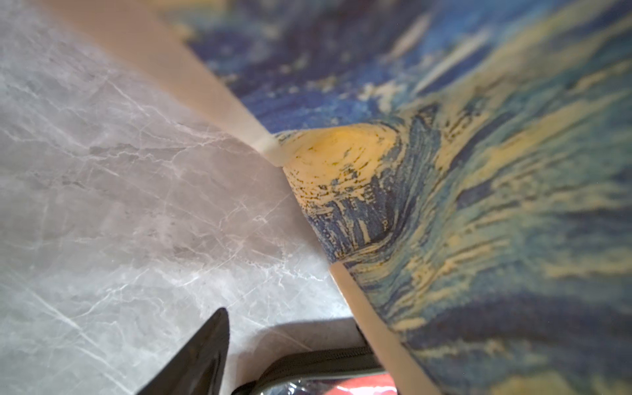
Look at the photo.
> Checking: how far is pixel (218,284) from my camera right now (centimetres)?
14.6
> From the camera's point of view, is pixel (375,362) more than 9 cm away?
yes
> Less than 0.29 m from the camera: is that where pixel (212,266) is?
yes
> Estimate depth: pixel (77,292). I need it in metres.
0.145
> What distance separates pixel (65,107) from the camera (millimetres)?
151
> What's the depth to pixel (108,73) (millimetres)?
153
